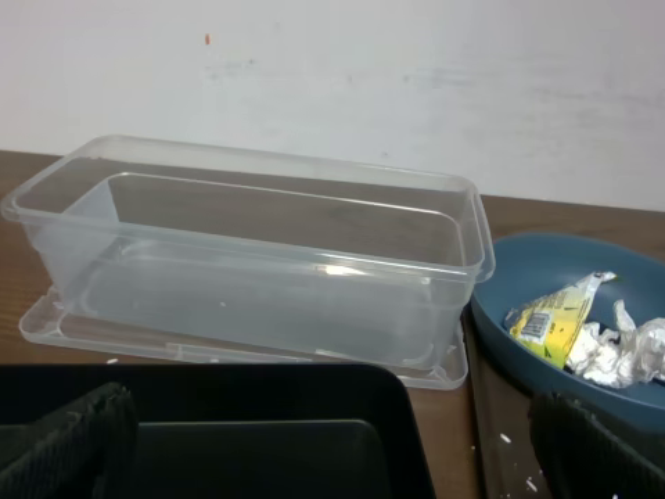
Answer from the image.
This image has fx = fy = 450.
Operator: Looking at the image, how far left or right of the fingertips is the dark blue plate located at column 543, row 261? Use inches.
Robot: right by 7.8
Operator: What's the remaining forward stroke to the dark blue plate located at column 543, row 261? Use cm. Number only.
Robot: 30.3
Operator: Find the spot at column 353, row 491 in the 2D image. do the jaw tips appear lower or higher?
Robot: higher
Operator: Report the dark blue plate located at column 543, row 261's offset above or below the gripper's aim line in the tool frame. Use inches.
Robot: down by 4.8
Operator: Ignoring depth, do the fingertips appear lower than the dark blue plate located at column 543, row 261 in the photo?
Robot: yes
